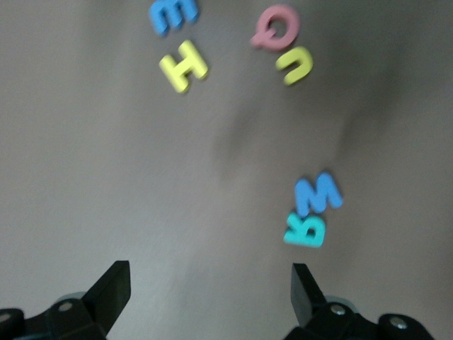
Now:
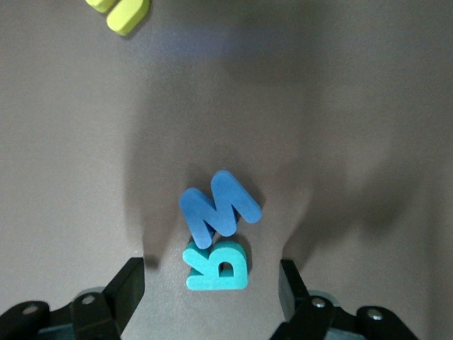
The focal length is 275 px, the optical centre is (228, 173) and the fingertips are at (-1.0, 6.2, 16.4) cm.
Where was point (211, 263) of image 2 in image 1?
[303, 227]
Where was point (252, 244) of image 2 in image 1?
[329, 221]
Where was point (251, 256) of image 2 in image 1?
[327, 228]
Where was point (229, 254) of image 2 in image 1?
[315, 224]
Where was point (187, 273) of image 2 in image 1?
[283, 232]
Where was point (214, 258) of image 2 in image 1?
[305, 225]
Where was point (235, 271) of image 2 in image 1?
[316, 235]
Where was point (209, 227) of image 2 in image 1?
[308, 204]
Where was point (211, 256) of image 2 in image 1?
[304, 223]
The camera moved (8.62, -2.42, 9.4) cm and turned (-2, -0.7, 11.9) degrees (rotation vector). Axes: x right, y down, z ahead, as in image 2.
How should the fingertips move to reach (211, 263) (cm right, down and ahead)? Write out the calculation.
Same point in image 1: (303, 227)
Lens distortion: small
Without the rotation = (303, 227) rotated by (2, 0.7, -11.9) degrees = (315, 200)
Parallax in x = 315 - 211 = 104 px
Pixels from centre = 315 - 228 = 87 px
Depth = (focal length × move right - pixels from centre × move ahead) / parallax = (275 × 8.62 - 87 × 9.4) / 104 = (2370.5 - 817.8) / 104 = 1552.7 / 104 = 14.9 cm
Right of the camera = (x - centre x) × depth / focal length = (211 - 228) × 14.9 / 275 = -0.9 cm
Down from the camera = (y - centre y) × depth / focal length = (263 - 173) × 14.9 / 275 = 4.9 cm
Offset = (right, down, depth) - fingertips = (-0.9, 4.9, 14.9) - (-1.0, 6.2, 16.4) = (0.1, -1.3, -1.5) cm
If I closed now, would that point be between the fingertips? maybe
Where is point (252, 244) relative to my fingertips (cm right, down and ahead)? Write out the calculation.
Same point in image 1: (329, 221)
Lens distortion: small
Without the rotation = (329, 221) rotated by (2, 0.7, -11.9) degrees = (339, 189)
Parallax in x = 339 - 252 = 87 px
Pixels from centre = 339 - 228 = 111 px
Depth = (focal length × move right - pixels from centre × move ahead) / parallax = (275 × 8.62 - 111 × 9.4) / 87 = (2370.5 - 1043.4) / 87 = 1327.1 / 87 = 15.3 cm
Right of the camera = (x - centre x) × depth / focal length = (252 - 228) × 15.3 / 275 = 1.3 cm
Down from the camera = (y - centre y) × depth / focal length = (244 - 173) × 15.3 / 275 = 4.0 cm
Offset = (right, down, depth) - fingertips = (1.3, 4.0, 15.3) - (-1.0, 6.2, 16.4) = (2.3, -2.2, -1.1) cm
If I closed now, would that point be between the fingertips? no
